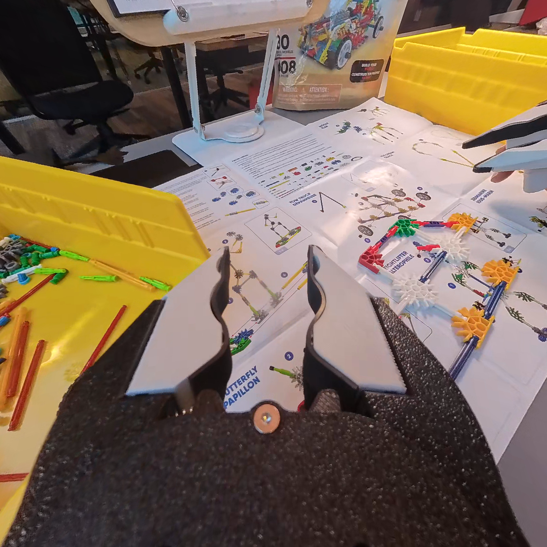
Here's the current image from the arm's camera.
- Relative to the camera, is the spot at pixel (446, 18) farther off than the spot at pixel (293, 359)? Yes or no?
- yes
- Relative to the camera, is the spot at pixel (471, 8) farther off than the spot at pixel (110, 66)? Yes or no?
- no
- Relative to the camera, is the spot at pixel (276, 398) farther off than the spot at pixel (454, 114)? Yes or no?
- no
- Estimate the camera's range to the spot at pixel (75, 95). Use inches. Reply in plain English.
- 56.1 inches from the camera.
- What is the true 3D distance from the spot at pixel (471, 8) to the spot at pixel (75, 95)? Use inches. Reply in plain English.
- 79.0 inches
- How much distance lies between the spot at pixel (454, 114) and the spot at pixel (110, 66), point to point? Use inches. Reply in plain English.
- 84.1 inches
